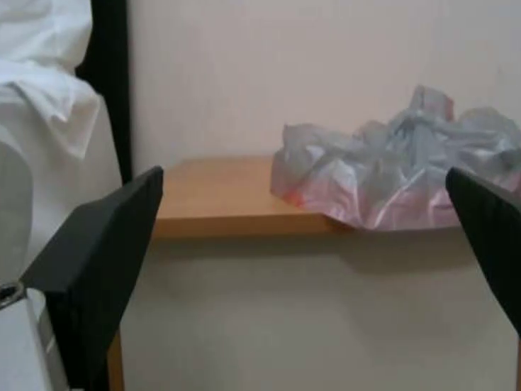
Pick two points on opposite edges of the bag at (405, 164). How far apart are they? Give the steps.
Actual span ≈ 19.8 cm
Endpoints: (286, 201), (520, 130)
Span in the image = √((520 - 286)² + (201 - 130)²) = 245 px
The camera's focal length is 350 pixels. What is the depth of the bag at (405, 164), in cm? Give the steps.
Distance = focal length × actual span / span in the image = 350 × 19.8 / 245 = 28.3 cm
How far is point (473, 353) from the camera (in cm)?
31.3
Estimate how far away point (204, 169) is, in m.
0.49
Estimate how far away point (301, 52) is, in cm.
60.1
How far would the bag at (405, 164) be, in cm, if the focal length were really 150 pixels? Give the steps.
Distance = focal length × actual span / span in the image = 150 × 19.8 / 245 = 12.1 cm
